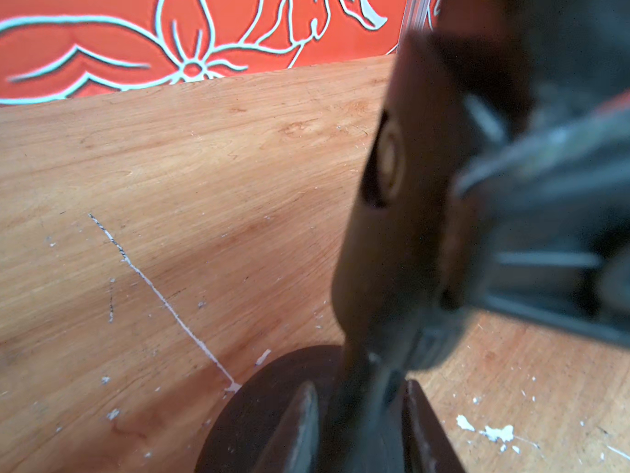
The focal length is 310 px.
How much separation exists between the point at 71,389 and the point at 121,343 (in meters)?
0.03

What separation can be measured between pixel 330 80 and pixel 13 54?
1.146ft

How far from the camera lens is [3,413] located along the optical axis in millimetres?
168

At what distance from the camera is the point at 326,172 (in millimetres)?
315

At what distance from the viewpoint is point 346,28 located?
55.5 cm

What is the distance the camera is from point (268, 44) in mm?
486

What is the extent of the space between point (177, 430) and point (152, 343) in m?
0.05

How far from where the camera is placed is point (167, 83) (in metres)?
0.41

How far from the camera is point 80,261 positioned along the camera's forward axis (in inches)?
8.91

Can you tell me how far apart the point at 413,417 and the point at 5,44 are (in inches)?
17.16

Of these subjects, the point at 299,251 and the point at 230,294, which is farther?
the point at 299,251

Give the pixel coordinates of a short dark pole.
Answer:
(388, 240)

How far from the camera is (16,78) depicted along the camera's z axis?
1.091 ft

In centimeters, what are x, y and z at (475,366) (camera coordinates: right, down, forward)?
(10.3, 7.8, 18.9)

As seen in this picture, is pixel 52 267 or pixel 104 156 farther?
pixel 104 156

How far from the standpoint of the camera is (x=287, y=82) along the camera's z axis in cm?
45.2

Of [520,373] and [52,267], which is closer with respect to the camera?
[520,373]

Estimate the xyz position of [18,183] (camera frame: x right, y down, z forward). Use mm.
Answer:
(-224, -39, 270)
